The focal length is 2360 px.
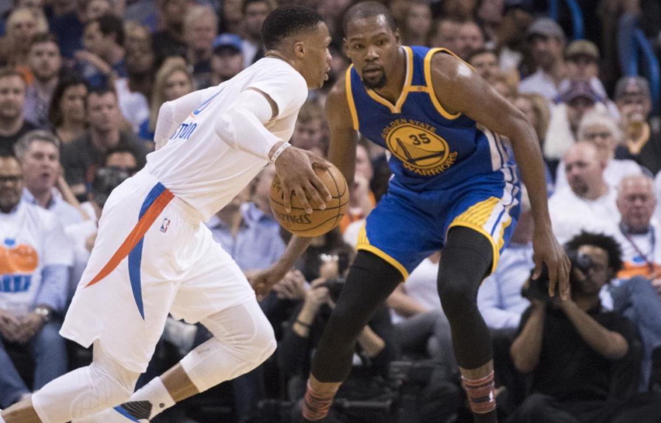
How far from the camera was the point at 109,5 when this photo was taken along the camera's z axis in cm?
2181

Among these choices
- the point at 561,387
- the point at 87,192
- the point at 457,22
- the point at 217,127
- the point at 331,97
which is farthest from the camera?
the point at 457,22

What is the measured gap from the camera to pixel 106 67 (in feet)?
67.4

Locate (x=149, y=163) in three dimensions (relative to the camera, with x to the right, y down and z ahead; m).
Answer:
(-0.80, -0.21, 10.42)

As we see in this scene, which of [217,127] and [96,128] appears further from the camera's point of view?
[96,128]

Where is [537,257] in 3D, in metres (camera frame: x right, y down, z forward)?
(0.92, 0.20, 10.51)

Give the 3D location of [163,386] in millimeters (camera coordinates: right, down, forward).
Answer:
(-747, 780, 10520)

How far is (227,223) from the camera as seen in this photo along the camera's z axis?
1623cm

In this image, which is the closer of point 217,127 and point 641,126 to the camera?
point 217,127

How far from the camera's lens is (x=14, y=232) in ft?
50.0

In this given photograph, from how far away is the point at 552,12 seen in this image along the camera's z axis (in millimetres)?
25606

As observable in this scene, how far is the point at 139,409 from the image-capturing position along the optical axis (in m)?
10.5

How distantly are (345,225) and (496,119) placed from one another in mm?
6038

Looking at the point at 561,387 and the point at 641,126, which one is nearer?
the point at 561,387

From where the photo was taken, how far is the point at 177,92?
18398 millimetres

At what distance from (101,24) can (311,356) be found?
6714 mm

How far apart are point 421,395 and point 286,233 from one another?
1938mm

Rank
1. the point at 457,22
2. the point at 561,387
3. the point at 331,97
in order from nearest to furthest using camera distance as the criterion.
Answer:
the point at 331,97 → the point at 561,387 → the point at 457,22

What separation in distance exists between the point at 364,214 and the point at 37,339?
317 centimetres

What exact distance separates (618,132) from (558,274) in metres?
9.06

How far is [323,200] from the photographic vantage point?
9.07 meters

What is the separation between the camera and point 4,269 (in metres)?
15.0

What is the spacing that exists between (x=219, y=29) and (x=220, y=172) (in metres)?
12.9
